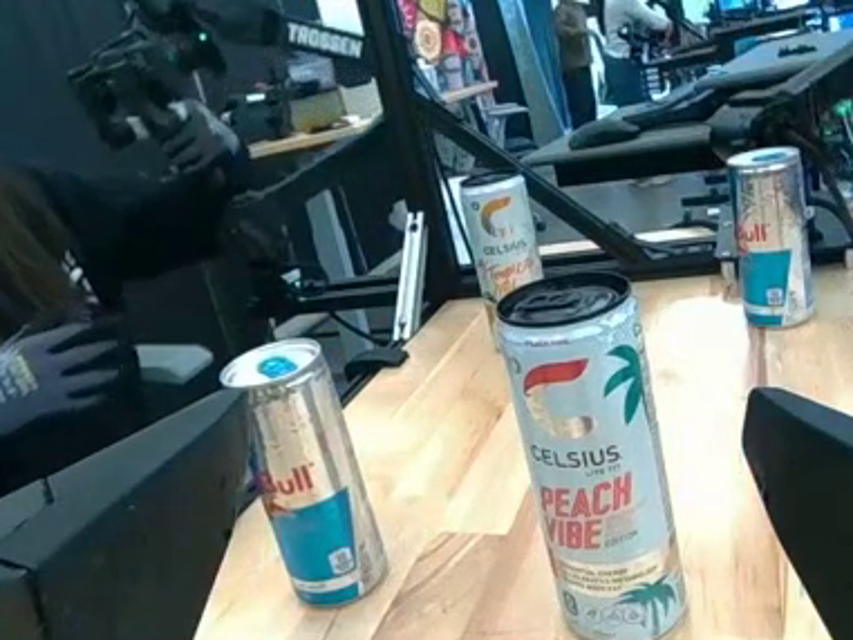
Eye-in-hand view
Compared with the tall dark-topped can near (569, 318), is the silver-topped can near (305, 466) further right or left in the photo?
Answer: left
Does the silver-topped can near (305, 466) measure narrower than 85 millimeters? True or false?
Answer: True
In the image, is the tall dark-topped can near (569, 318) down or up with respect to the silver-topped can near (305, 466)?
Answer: up
